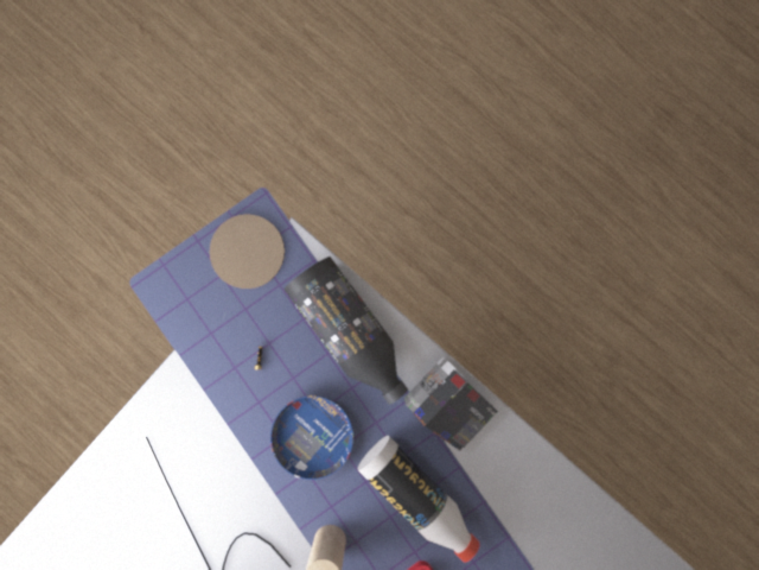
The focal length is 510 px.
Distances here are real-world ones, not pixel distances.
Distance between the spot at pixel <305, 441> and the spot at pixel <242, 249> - 25.5 centimetres
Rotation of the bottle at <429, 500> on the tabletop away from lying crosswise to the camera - 45°
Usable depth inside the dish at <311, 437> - 1.5 centimetres
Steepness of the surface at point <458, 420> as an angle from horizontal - 43°
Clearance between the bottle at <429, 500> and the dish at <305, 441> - 1.6 centimetres
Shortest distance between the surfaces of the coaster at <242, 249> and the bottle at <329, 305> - 3.0 centimetres
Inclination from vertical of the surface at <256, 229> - 90°
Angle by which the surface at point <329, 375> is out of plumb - 90°
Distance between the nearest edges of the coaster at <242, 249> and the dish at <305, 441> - 14.9 centimetres
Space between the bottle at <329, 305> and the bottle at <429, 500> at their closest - 4.2 centimetres
